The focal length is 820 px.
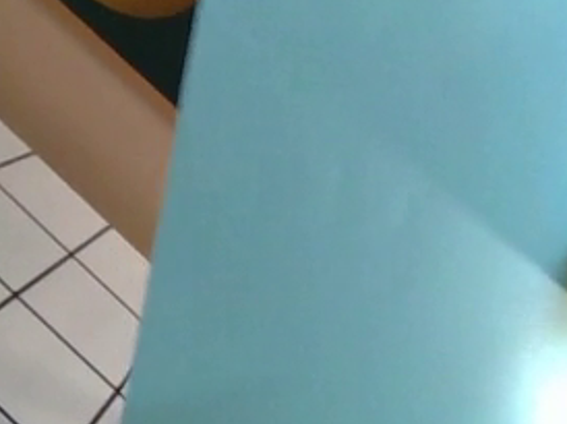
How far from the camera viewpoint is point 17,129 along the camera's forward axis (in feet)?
2.657

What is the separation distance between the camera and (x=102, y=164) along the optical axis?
80.5cm

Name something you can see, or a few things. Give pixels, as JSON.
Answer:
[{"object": "paper", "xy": [392, 296]}]

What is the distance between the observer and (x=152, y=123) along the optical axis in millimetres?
792

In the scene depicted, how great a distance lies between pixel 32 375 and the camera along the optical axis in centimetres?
52.1

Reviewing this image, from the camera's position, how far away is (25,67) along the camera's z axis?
0.796m

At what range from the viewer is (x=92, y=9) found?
77.8cm
